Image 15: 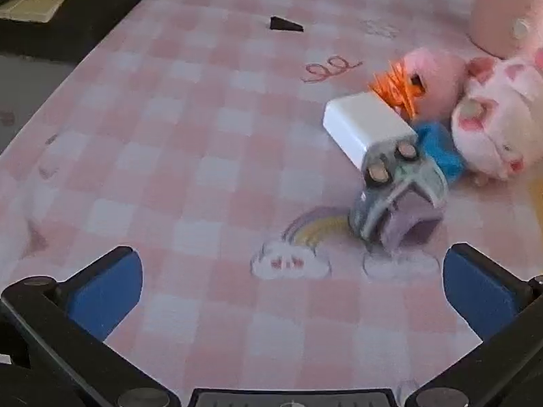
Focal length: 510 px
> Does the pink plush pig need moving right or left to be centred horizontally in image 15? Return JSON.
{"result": "left"}
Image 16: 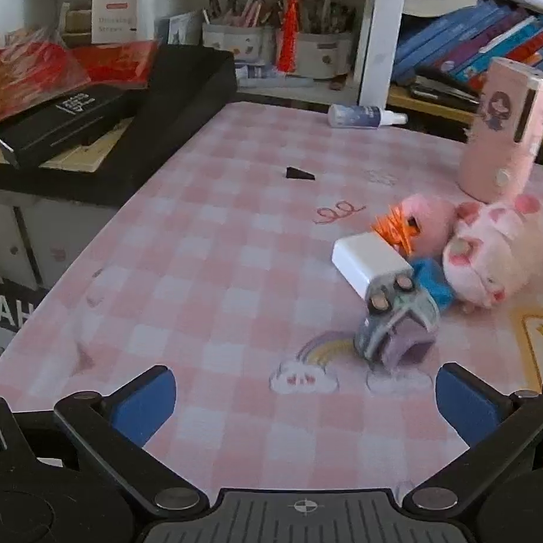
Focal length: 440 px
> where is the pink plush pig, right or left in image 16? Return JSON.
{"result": "right"}
